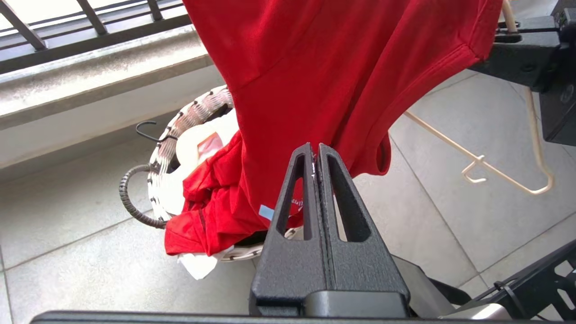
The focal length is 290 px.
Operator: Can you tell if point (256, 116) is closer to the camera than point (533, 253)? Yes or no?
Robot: Yes
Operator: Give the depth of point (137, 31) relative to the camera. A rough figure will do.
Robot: It's roughly 69 centimetres from the lens.
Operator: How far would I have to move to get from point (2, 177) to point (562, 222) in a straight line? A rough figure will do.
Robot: It's about 178 centimetres.
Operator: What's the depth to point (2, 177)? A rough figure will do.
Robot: 82 centimetres, roughly.
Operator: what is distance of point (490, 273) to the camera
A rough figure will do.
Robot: About 92 centimetres.
